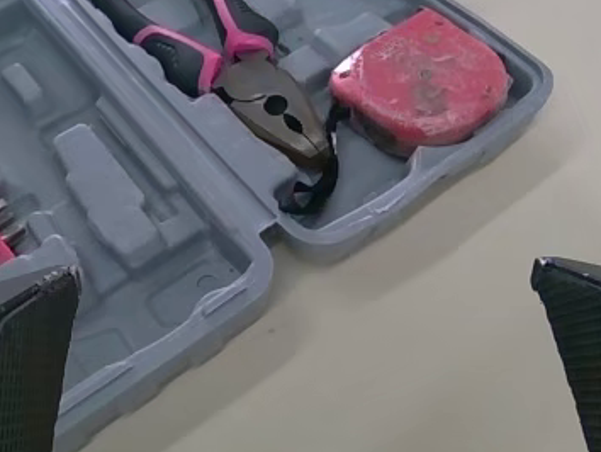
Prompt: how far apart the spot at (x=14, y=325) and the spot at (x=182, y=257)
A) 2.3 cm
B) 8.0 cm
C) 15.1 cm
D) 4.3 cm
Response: C)

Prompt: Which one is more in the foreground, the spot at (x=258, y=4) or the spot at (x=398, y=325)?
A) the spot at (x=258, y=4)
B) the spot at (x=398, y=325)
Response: B)

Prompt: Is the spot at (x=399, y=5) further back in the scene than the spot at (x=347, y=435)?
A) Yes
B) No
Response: A)

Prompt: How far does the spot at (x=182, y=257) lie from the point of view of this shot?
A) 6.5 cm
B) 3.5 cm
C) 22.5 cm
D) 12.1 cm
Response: C)

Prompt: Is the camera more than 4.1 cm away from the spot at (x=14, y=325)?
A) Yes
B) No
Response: A)

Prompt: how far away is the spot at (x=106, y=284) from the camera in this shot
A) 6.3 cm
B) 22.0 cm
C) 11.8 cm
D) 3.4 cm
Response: B)

